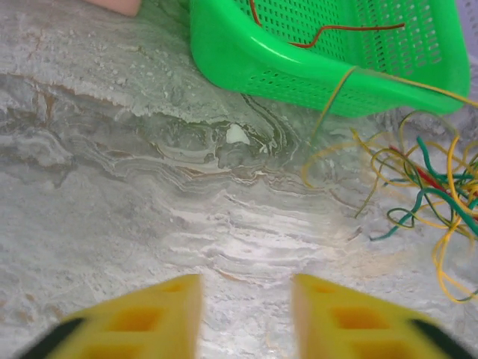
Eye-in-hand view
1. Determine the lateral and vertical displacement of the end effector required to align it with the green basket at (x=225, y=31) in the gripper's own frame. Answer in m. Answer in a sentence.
The move is 0.012 m to the left and 0.076 m up.
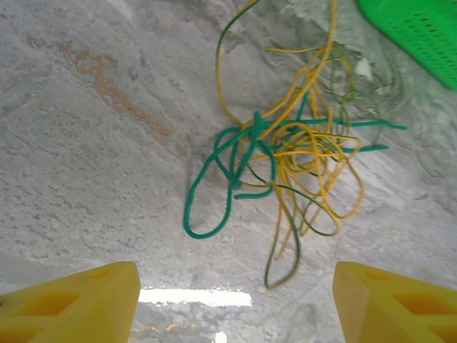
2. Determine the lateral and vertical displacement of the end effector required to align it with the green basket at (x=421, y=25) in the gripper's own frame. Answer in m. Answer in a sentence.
The move is 0.143 m to the right and 0.082 m up.
